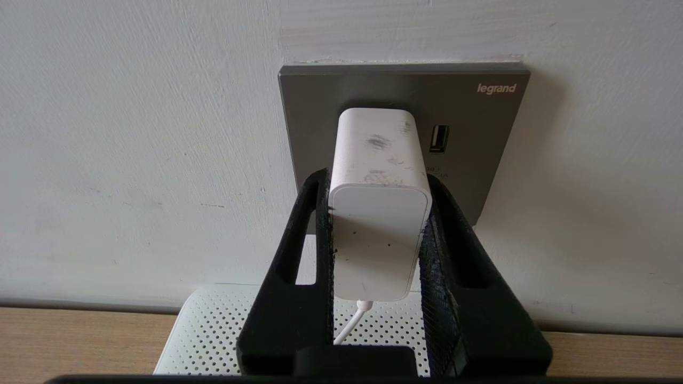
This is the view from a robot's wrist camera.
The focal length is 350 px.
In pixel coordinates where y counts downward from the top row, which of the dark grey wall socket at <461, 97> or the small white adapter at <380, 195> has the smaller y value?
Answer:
The dark grey wall socket
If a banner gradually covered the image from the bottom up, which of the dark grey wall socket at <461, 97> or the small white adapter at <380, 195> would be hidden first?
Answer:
The small white adapter
